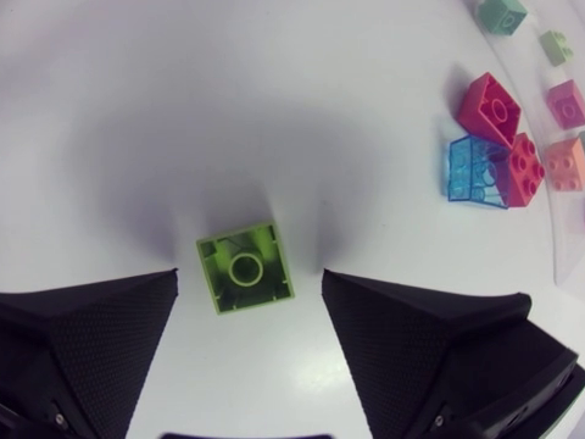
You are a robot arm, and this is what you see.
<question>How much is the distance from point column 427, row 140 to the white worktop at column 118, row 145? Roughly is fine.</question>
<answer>Roughly 0.16 metres.</answer>
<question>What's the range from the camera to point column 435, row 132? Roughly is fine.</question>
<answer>Roughly 0.13 metres.</answer>
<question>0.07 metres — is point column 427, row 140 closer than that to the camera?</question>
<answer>Nope.</answer>
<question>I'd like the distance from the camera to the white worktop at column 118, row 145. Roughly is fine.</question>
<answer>Roughly 0.12 metres.</answer>
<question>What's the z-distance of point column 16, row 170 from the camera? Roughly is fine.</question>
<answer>Roughly 0.11 metres.</answer>
